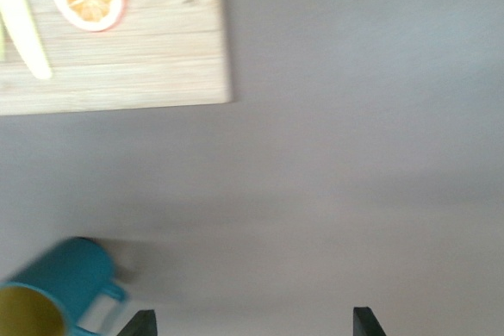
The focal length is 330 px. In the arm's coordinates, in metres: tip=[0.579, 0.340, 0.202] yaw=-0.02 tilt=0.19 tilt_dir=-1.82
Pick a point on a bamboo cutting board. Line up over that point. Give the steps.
Bamboo cutting board: at (161, 58)
Going straight down, the gripper lands at: (273, 192)
Offset right in the picture ≈ -0.100 m
Offset up in the picture ≈ 0.135 m
Picture right, in the arm's axes = (cos(yaw), sin(yaw)) = (cos(-0.02), sin(-0.02)) = (1.000, -0.020)
Picture up, in the arm's axes = (-sin(yaw), cos(yaw)) = (0.020, 1.000)
Move = offset right × picture right + offset up × picture up = -0.100 × (1.000, -0.020) + 0.135 × (0.020, 1.000) = (-0.097, 0.137) m
New position = tip + move = (0.579, 0.340) + (-0.097, 0.137) = (0.482, 0.477) m
Length of the move = √((-0.097)² + 0.137²) = 0.168 m
Lined up to begin with (within 0.02 m)? 0.168 ≥ 0.02, so no
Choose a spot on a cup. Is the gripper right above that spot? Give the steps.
Cup: at (58, 295)
Going straight down, the gripper lands at: (273, 192)
Offset right in the picture ≈ -0.194 m
Offset up in the picture ≈ -0.070 m
Picture right, in the arm's axes = (cos(yaw), sin(yaw)) = (cos(-0.02), sin(-0.02)) = (1.000, -0.020)
Picture up, in the arm's axes = (-sin(yaw), cos(yaw)) = (0.020, 1.000)
Move = offset right × picture right + offset up × picture up = -0.194 × (1.000, -0.020) + (-0.070) × (0.020, 1.000) = (-0.195, -0.066) m
New position = tip + move = (0.579, 0.340) + (-0.195, -0.066) = (0.384, 0.274) m
Length of the move = √((-0.195)² + (-0.066)²) = 0.206 m
Lined up (within 0.02 m)? 0.206 ≥ 0.02, so no
